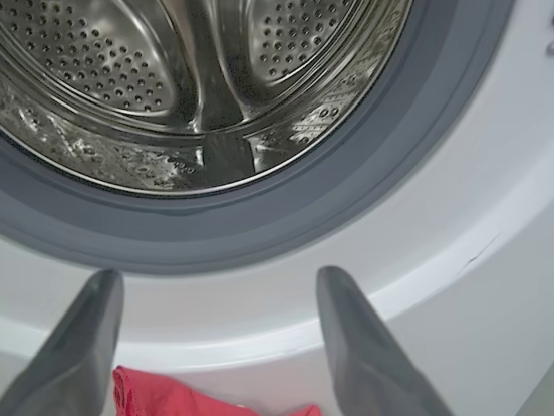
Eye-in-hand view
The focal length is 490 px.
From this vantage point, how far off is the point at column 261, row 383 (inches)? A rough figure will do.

Approx. 15 inches

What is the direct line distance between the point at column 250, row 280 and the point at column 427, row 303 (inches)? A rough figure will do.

Approx. 5 inches

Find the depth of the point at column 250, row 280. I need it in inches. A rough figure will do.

Approx. 14 inches

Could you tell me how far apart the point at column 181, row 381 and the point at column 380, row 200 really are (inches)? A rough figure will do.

Approx. 8 inches

